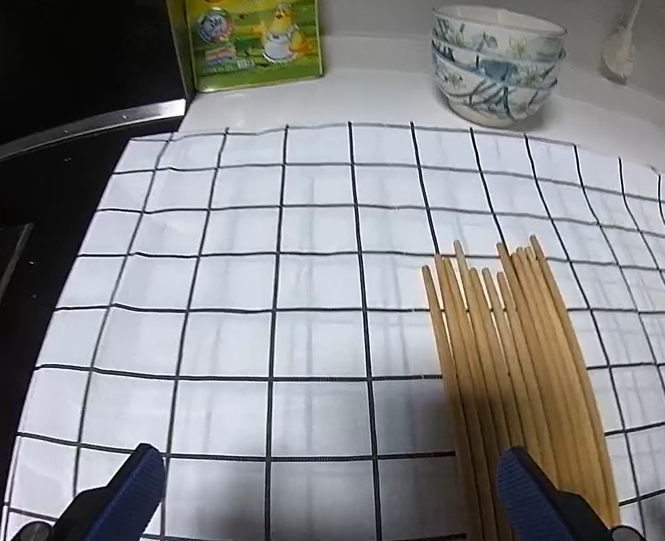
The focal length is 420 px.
**Question:** Give an estimate of the distance between point (481, 297) and the yellow pouch at (258, 7). A rough figure will do.
**Answer:** Around 0.33 m.

**Question:** Need depth of the checked cloth at (265, 298) from the camera. A rough figure will do.
**Answer:** Around 0.22 m.

**Question:** How far is the checked cloth at (265, 298) located from point (78, 148)? A rough figure will do.
**Answer:** Around 0.27 m.

**Question:** What distance is the yellow pouch at (258, 7) from the camera at? A rough figure will do.
**Answer:** Around 0.34 m.

**Question:** In terms of depth, which comes first from the camera: point (295, 110) or point (345, 123)?
**Answer:** Point (345, 123).

**Question:** How far back from the lens is point (596, 121)? A rough figure will do.
**Answer:** Around 0.40 m.

**Question:** Depth-wise, point (78, 148) or point (114, 459): which comes first?
**Answer:** Point (114, 459).

